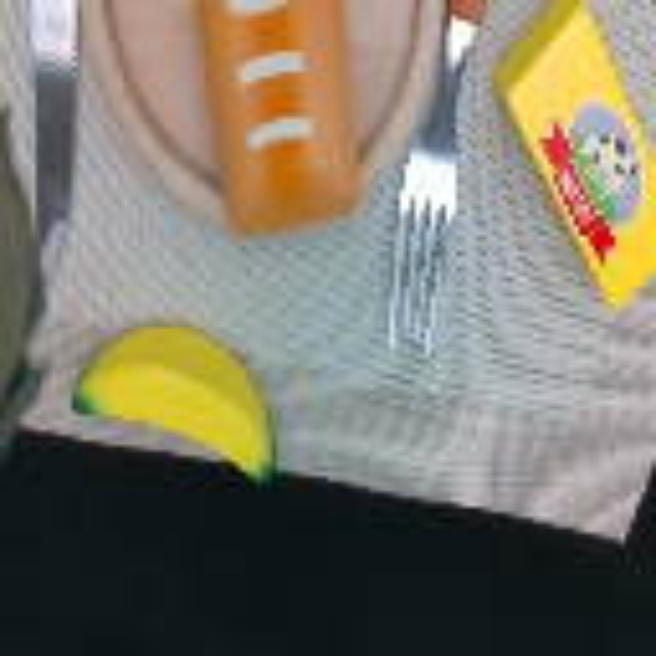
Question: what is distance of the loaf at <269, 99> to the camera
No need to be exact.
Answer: About 8 inches.

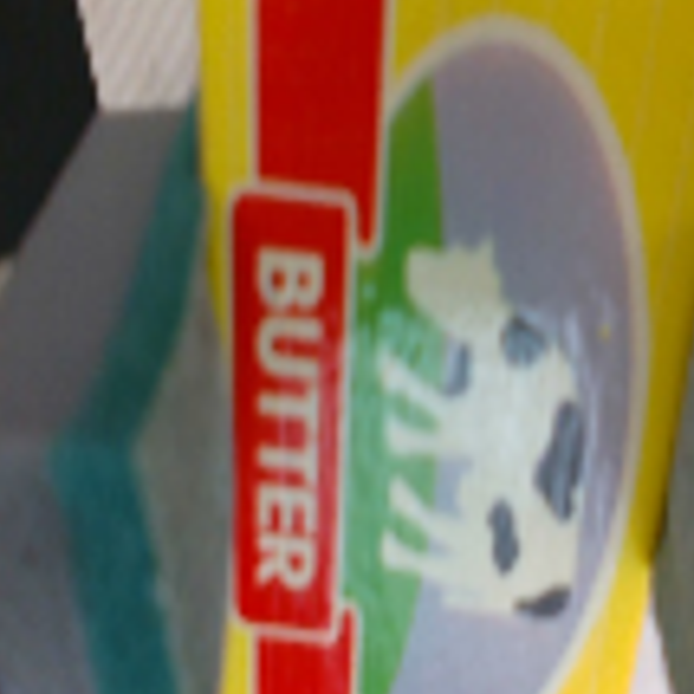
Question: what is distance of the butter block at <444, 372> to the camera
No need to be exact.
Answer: About 3 inches.

